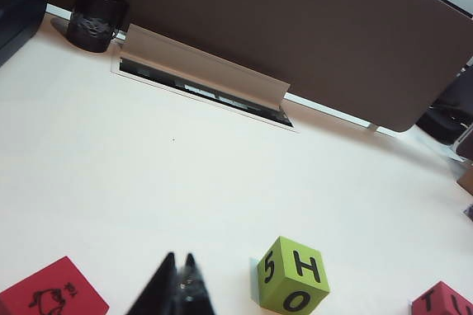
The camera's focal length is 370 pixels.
Which side of the green block at (292,276), left or right from the camera's view, is nearer to the drawing for a hand to reach in? left
Suppose someone mistakenly exchanged the positions of the green block at (292,276) and the drawing. Would the green block at (292,276) end up on the left or right of the drawing from this camera's view? left
If the drawing and the green block at (292,276) were slid sideways until both sat on one line of sight from the camera, which would be hidden behind the other, the drawing or the green block at (292,276)? the green block
